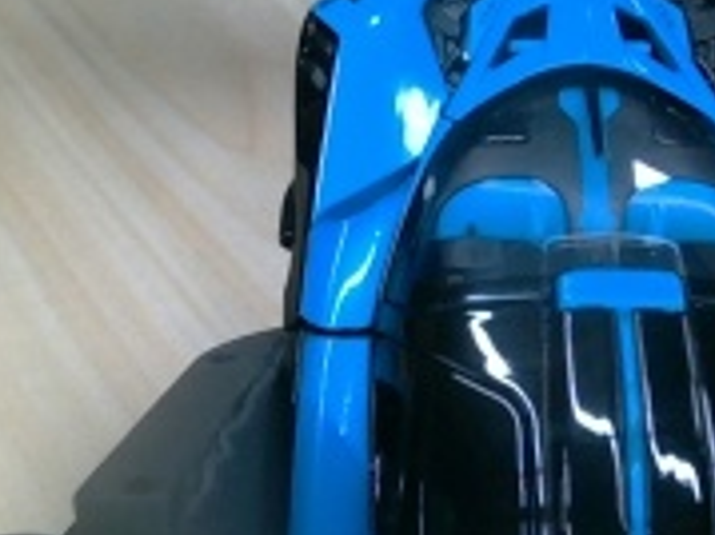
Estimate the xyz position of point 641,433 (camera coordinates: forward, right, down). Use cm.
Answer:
(7.2, 2.5, 1.4)

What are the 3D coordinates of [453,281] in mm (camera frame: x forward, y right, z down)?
(82, 9, 1)

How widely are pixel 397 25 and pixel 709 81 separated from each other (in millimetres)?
33

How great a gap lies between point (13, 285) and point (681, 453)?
14.3cm

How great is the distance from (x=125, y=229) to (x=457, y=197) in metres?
0.112

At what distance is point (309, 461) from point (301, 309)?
14mm

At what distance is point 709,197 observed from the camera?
8.1 cm

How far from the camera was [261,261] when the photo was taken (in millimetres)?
176

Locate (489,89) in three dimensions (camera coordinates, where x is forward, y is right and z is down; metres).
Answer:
(0.089, 0.014, -0.018)

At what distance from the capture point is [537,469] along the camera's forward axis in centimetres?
7.4

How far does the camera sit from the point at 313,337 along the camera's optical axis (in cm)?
8.1

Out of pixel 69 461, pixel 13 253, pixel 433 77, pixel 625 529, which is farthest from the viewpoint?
pixel 13 253

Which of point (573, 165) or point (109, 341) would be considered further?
point (109, 341)

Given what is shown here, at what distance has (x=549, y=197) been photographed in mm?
83

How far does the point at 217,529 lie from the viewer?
0.217 feet

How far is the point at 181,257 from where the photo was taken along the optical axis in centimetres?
17.8

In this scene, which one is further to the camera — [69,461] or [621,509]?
[69,461]

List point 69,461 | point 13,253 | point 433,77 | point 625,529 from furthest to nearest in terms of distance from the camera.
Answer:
point 13,253
point 69,461
point 433,77
point 625,529

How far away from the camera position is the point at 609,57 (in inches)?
3.46

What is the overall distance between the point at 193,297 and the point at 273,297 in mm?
15

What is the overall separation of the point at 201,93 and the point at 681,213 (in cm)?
13.6

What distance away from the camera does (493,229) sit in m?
0.083
